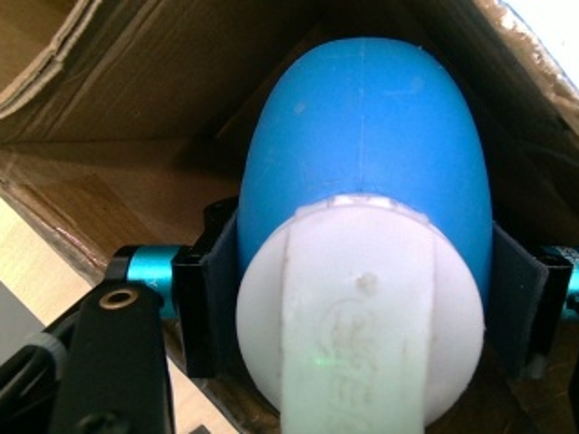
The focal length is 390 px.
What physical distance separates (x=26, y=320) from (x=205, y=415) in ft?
3.540

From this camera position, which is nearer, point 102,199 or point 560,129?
point 560,129

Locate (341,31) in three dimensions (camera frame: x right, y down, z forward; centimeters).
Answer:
(2.8, -10.1, 21.0)

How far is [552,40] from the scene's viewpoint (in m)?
0.205

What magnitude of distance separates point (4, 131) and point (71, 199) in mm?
19

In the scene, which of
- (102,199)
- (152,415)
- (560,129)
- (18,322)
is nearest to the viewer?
(152,415)

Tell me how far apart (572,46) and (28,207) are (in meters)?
0.259

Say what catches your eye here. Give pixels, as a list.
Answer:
- white cap (360,308)
- blue bottle (364,154)

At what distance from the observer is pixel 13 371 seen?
0.065 m

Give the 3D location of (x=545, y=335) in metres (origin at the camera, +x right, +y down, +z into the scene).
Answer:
(0.052, 0.024, 0.075)

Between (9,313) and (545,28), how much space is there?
1.356m

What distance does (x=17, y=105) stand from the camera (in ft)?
0.261

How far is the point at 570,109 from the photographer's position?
2.64 inches

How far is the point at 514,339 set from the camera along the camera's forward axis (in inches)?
3.12

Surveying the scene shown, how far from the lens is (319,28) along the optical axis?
0.212 m

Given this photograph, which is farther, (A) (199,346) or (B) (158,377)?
(A) (199,346)

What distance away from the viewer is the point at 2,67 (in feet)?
0.371

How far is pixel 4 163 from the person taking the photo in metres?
0.086
